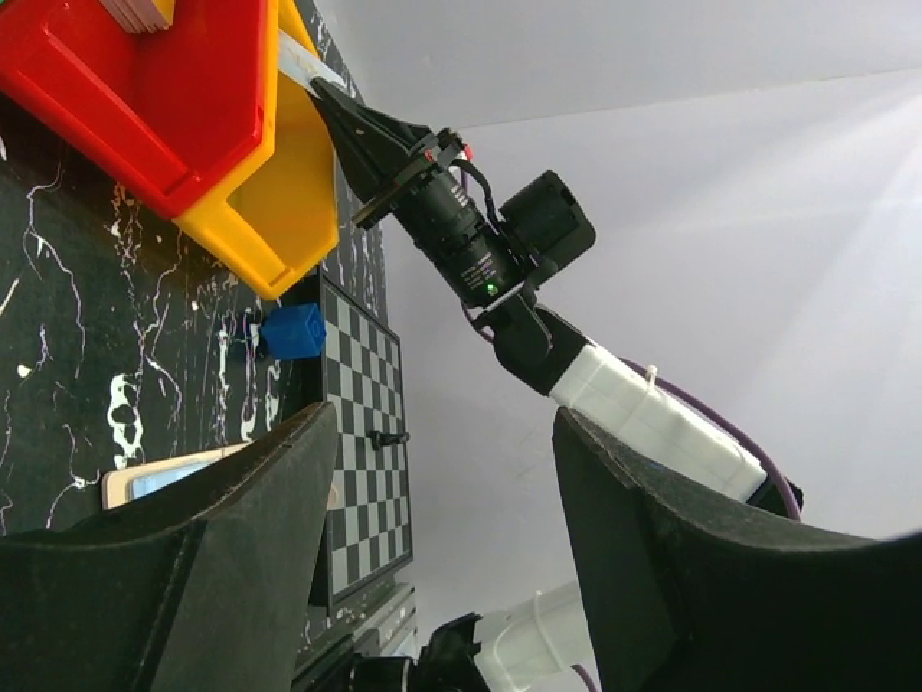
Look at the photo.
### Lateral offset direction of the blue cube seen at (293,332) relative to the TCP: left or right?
Left, I think.

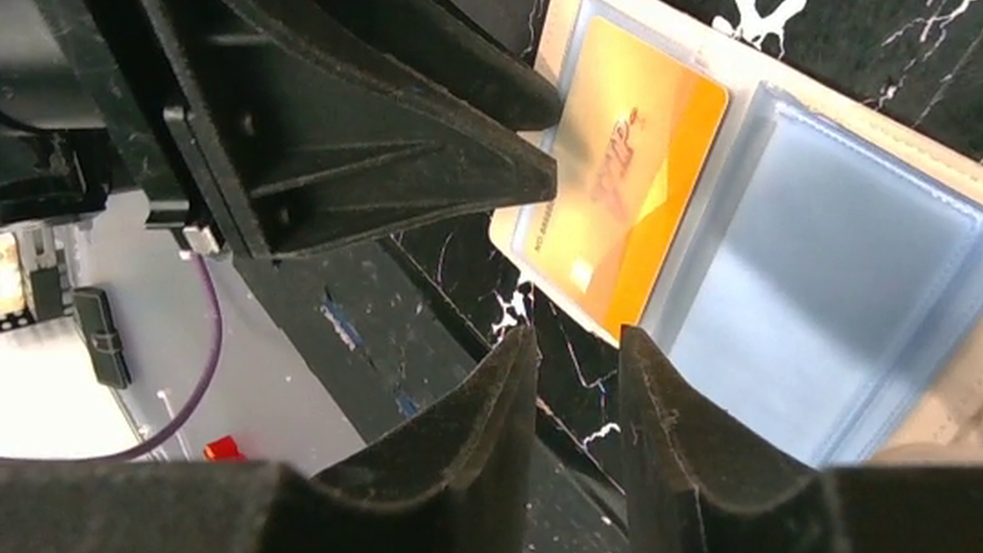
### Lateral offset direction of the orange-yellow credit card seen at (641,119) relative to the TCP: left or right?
Right, I think.

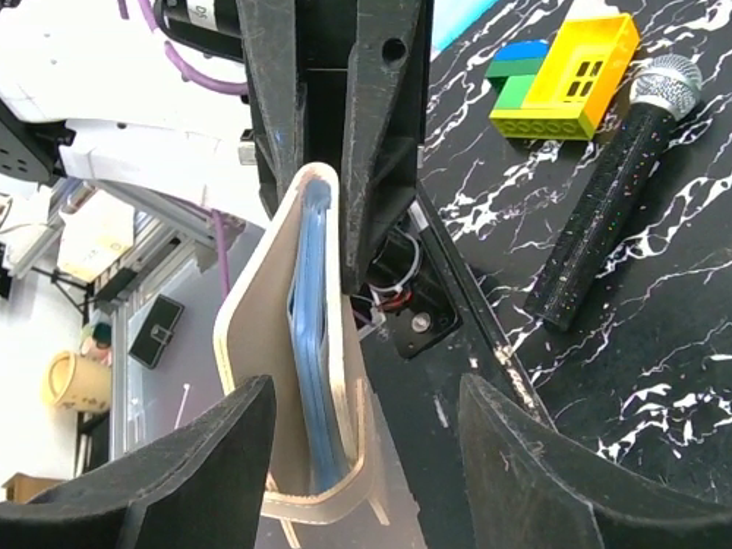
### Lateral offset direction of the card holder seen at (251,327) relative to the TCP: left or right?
Left, I think.

